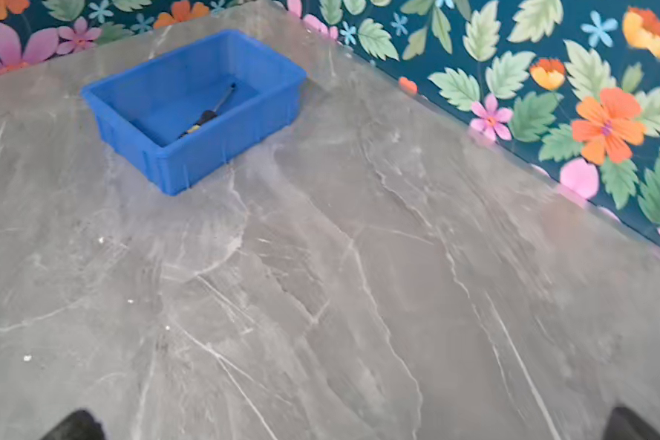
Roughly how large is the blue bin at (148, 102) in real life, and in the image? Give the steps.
Physical size ~ 20.3 cm
Edge pixels: (113, 148), (295, 65)
Size in the image = sqrt((295 - 113)**2 + (148 - 65)**2) = 200 px
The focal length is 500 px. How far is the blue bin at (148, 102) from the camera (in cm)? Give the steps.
Depth = focal length * physical size / size in the image = 500 * 20.3 / 200 = 50.8 cm
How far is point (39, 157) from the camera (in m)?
0.498
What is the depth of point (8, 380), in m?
0.339
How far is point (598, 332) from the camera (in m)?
0.422
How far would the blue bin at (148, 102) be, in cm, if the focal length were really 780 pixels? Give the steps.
Depth = focal length * physical size / size in the image = 780 * 20.3 / 200 = 79.2 cm
